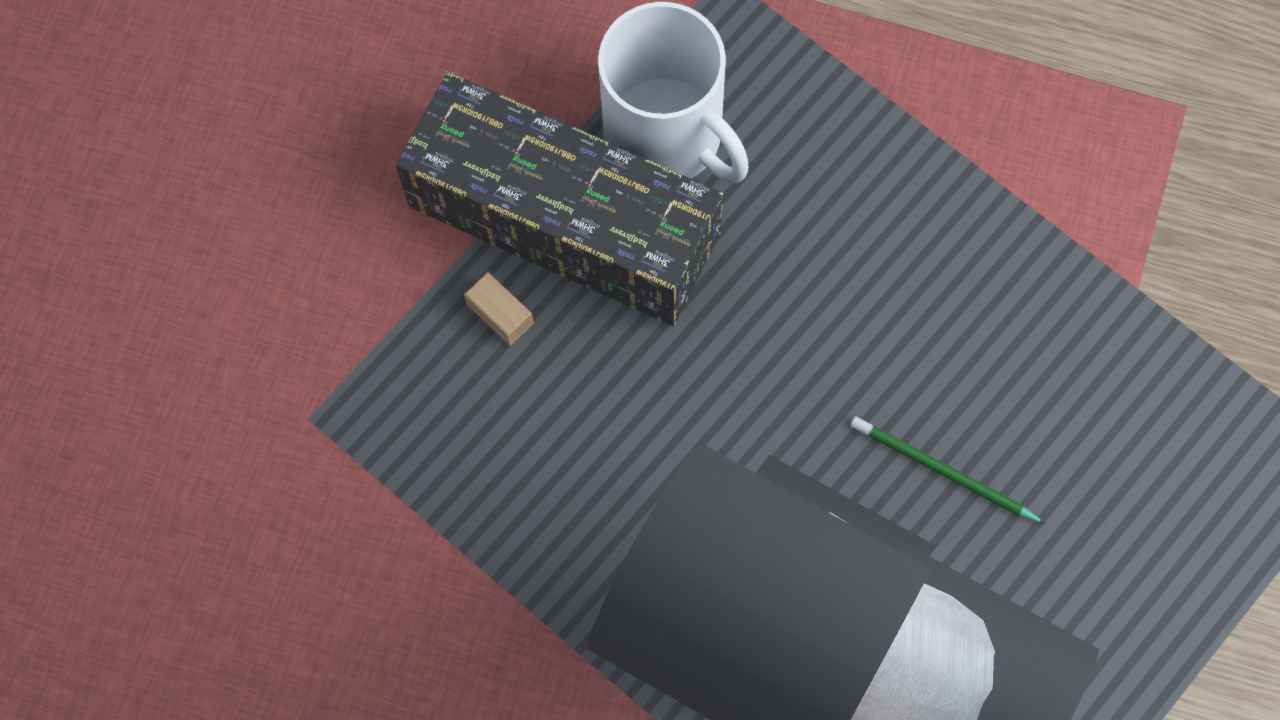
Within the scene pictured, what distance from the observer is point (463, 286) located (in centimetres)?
137.9

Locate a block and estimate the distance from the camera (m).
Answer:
(499,308), 1.350 m

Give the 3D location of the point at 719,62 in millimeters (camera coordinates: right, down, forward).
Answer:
(49, -185, 1316)

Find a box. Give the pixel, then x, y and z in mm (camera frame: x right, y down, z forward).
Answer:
(560, 198), at (-49, -100, 1317)

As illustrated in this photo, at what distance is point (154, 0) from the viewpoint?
4.734ft

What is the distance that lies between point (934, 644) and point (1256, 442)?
1.742ft

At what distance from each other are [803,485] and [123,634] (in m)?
0.456

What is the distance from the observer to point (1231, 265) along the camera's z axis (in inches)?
93.22

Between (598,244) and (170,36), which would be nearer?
(598,244)

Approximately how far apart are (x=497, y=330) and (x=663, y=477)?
14.3 cm

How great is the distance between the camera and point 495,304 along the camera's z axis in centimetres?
135.1

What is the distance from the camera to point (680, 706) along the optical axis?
1.299 metres

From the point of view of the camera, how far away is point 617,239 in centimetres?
130.8

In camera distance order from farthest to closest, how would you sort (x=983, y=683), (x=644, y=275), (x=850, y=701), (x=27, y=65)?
(x=27, y=65) > (x=644, y=275) > (x=983, y=683) > (x=850, y=701)

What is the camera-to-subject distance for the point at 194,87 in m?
1.424

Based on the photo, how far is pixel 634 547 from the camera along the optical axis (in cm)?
80.0

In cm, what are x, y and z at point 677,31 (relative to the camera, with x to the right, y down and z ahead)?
(2.4, -20.9, 134.4)

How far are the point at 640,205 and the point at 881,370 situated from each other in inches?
7.52

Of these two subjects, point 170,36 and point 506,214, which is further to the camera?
point 170,36
